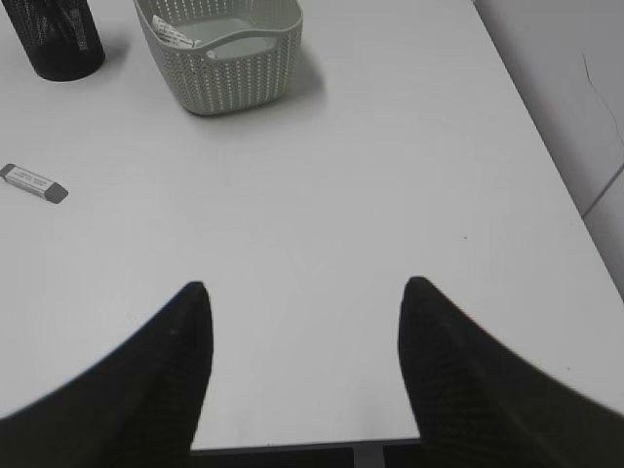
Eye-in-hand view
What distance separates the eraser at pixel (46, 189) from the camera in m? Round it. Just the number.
0.42
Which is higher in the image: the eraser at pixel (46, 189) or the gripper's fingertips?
the eraser at pixel (46, 189)
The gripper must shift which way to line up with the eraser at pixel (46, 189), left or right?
left
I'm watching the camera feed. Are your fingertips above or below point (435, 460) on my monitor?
above
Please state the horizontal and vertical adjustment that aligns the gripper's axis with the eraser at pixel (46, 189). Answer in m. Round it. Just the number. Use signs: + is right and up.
[-0.22, -0.08]
